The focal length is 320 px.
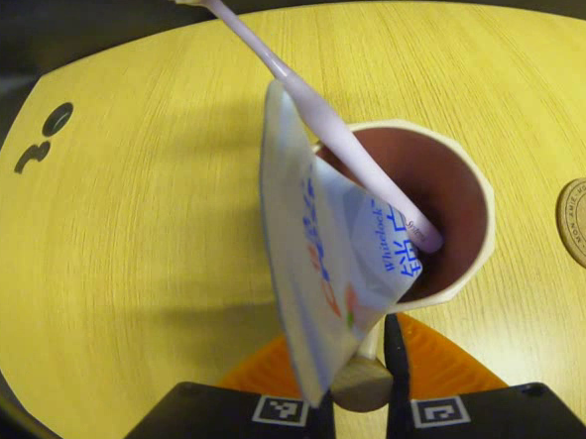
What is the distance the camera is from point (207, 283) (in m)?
0.208

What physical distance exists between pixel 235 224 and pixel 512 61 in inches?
12.80

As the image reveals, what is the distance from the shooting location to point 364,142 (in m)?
0.124

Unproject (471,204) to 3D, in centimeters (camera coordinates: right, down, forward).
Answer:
(6.7, -0.5, 10.6)

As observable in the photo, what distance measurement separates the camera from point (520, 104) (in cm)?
21.5

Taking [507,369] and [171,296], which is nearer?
[507,369]

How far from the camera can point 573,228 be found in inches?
6.71

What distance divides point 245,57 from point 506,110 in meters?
0.261

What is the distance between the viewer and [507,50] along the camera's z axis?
0.241 metres

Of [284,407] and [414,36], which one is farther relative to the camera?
[414,36]

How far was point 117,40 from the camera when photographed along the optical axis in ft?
1.038

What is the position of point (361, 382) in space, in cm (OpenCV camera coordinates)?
(1.9, 6.2, 9.1)

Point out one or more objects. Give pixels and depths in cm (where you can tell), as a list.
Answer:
- cup (470, 249): 10.2 cm
- toothpaste (326, 249)
- toothbrush (315, 110)

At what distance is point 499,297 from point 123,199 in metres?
0.295

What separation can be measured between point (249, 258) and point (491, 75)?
0.285 meters

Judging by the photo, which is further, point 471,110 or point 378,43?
point 378,43

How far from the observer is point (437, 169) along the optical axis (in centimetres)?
11.9

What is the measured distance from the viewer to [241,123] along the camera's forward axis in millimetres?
251
